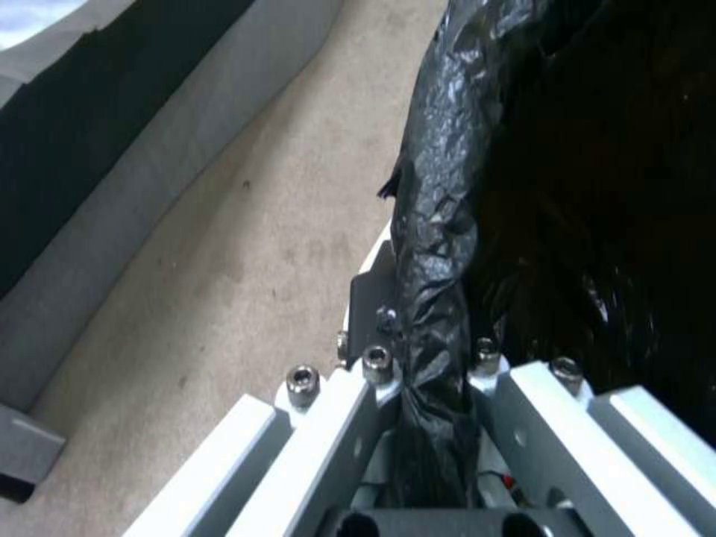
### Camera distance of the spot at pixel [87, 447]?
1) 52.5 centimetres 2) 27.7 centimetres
1

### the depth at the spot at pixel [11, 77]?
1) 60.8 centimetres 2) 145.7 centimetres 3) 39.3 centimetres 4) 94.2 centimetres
3

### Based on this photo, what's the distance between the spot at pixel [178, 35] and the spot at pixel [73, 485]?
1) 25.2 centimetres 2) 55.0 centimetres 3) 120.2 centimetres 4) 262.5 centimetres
2

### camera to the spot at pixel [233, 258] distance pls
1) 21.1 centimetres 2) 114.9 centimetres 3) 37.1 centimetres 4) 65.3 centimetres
4

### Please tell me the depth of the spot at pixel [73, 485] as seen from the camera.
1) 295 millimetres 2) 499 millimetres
2

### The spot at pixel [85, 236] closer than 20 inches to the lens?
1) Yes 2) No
2

